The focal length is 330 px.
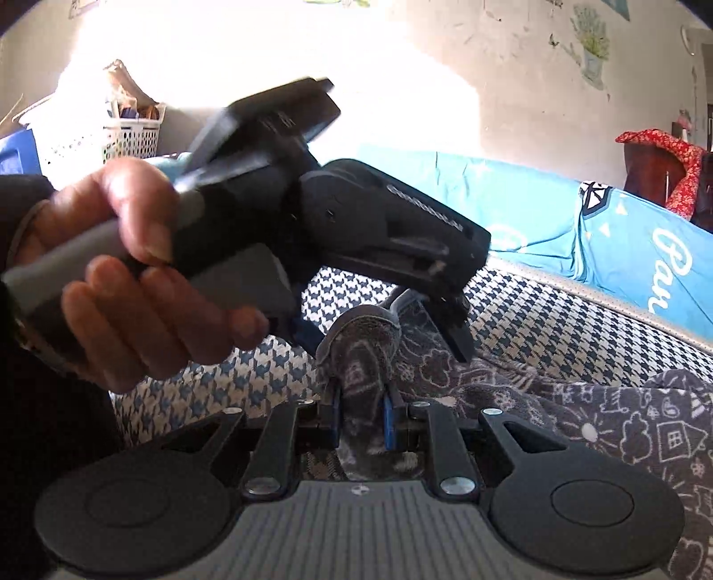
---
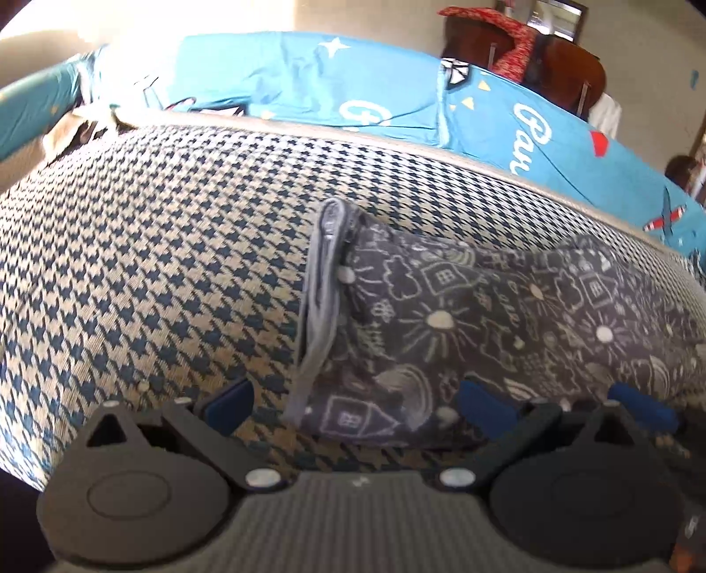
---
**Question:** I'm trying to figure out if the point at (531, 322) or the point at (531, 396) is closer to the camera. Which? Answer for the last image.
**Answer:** the point at (531, 396)

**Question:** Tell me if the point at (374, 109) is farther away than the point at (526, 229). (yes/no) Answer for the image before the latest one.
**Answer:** yes

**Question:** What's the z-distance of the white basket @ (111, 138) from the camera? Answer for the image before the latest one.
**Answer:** roughly 52.1 centimetres

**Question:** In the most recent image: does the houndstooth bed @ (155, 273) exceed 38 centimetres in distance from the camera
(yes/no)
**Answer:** no

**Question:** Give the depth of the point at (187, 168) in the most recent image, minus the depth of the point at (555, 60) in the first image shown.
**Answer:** -55.3 centimetres

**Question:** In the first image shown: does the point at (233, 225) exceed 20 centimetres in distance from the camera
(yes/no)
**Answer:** no

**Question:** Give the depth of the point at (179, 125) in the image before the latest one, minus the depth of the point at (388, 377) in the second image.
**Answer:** 61.6 centimetres

